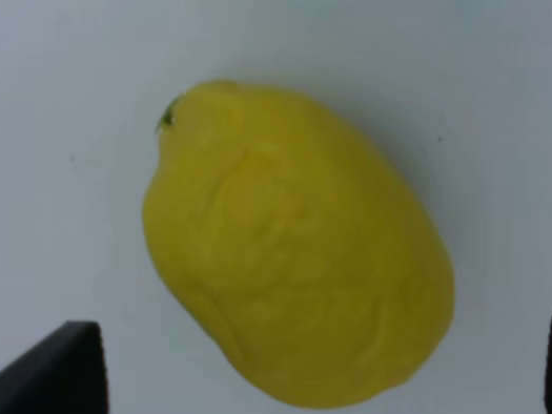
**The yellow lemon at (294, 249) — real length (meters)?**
Looks like 0.094 meters.

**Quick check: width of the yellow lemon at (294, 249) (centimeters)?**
Around 6.5 centimeters across.

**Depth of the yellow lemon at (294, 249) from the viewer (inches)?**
Its depth is about 5.7 inches.

